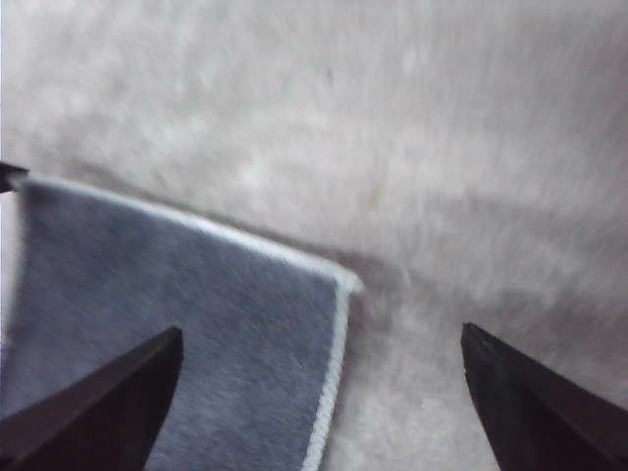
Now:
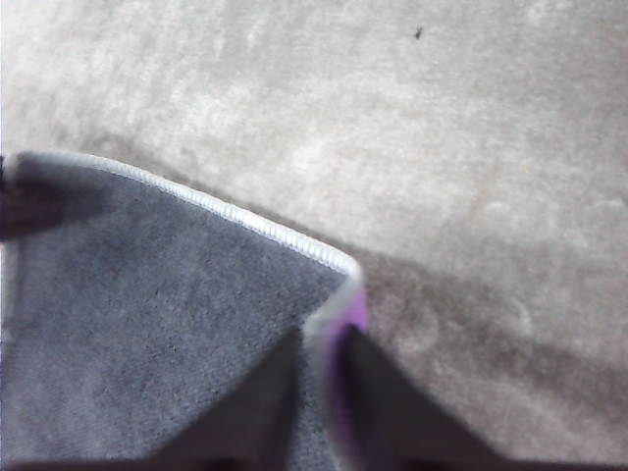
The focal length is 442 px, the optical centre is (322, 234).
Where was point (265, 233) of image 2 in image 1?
[221, 237]
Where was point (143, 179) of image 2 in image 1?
[121, 202]
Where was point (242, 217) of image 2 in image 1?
[203, 227]
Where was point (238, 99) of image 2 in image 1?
[198, 132]
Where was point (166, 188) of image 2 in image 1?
[140, 208]
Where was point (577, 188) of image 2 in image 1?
[436, 184]
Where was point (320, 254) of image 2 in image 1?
[264, 249]
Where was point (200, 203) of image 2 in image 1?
[168, 218]
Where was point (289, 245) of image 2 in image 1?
[240, 245]
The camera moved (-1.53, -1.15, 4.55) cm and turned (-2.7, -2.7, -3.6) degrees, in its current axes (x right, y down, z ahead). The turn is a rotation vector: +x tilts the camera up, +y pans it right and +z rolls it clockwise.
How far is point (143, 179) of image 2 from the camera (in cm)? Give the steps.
In image 1: (121, 202)
Lens distortion: small
With the camera's turn undone = (121, 202) rotated by (2.7, 2.7, 3.6) degrees = (148, 170)
Shift in y = 170 - 179 = -9 px, too small to triangulate
Depth by eye: about 21.3 cm
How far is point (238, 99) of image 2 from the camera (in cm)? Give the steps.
In image 1: (198, 132)
Lens distortion: small
With the camera's turn undone = (198, 132) rotated by (2.7, 2.7, 3.6) degrees = (226, 104)
Shift in x = 226 - 238 = -12 px
Pixels from centre = 226 - 322 = -96 px
Depth = (focal length * move right - pixels from centre * move ahead) / shift = (442 * (-1.53) - (-96) * 4.55) / (-12) = (-676.26 - (-436.8)) / (-12) = -239.46 / (-12) = 20.0 cm
